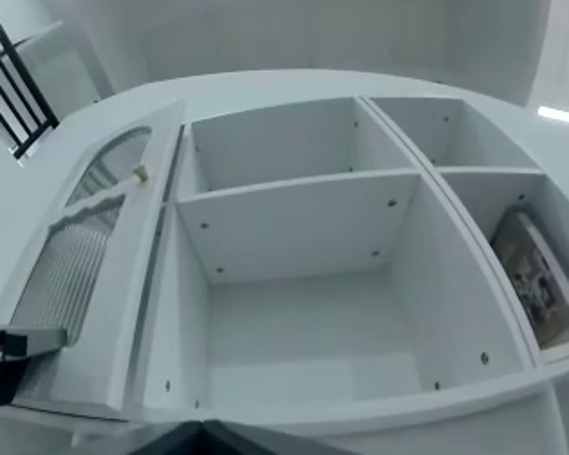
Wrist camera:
Prompt: Need the closer of the point at x=116, y=181 and the door at x=65, y=278 to the camera.
Response: The door at x=65, y=278.

Prompt: Quick one: depth of the point at x=351, y=190 (centimetres)? No need to be exact.
Response: Around 45 cm.

Prompt: Tell me how far into the scene the point at x=38, y=343 sits, measured from the camera. In centimetres, please. No need to be exact.
Response: Around 16 cm.

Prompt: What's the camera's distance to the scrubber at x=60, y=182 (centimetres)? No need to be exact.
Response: No scrubber in view, so I can't say.

